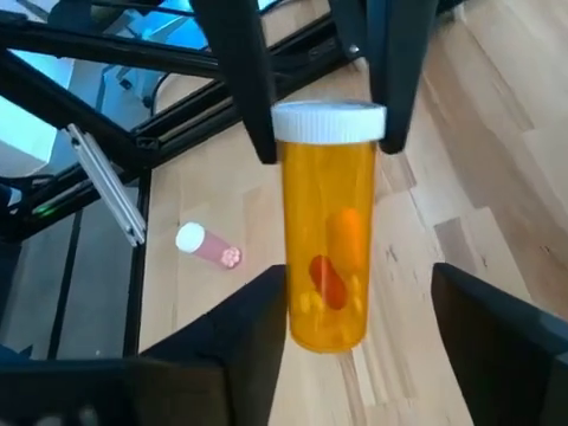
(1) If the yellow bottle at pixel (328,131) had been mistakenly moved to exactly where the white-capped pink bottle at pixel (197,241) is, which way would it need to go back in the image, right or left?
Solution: right
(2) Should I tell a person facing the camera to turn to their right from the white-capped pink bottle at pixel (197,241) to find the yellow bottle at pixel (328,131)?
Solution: no
